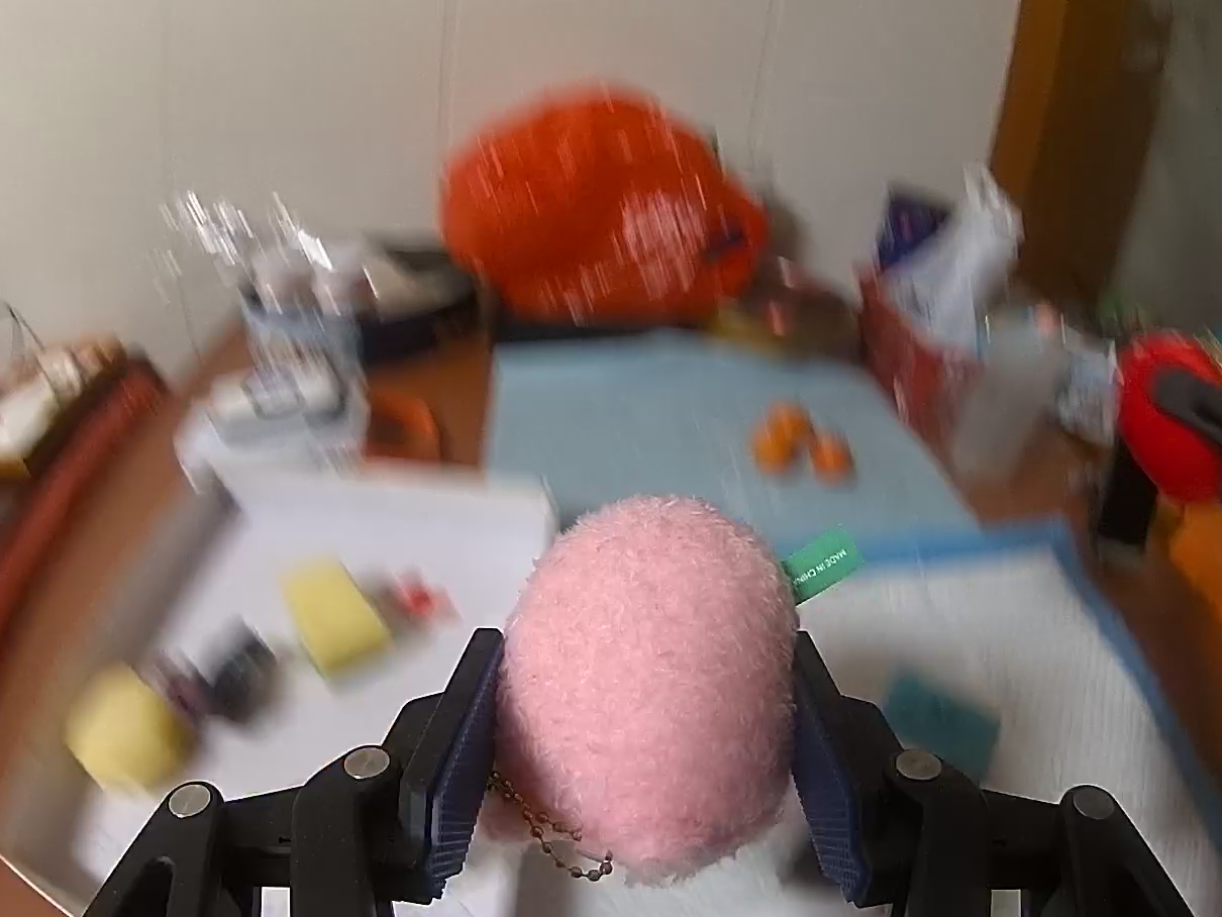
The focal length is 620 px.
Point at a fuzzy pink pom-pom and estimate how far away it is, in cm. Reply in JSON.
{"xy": [643, 720], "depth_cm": 8.9}
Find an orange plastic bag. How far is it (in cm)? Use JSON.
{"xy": [593, 209], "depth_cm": 51.8}
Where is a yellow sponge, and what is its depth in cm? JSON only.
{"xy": [340, 629], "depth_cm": 28.5}
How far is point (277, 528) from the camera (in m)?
0.371
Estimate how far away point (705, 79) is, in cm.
63.8
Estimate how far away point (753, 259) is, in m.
0.554
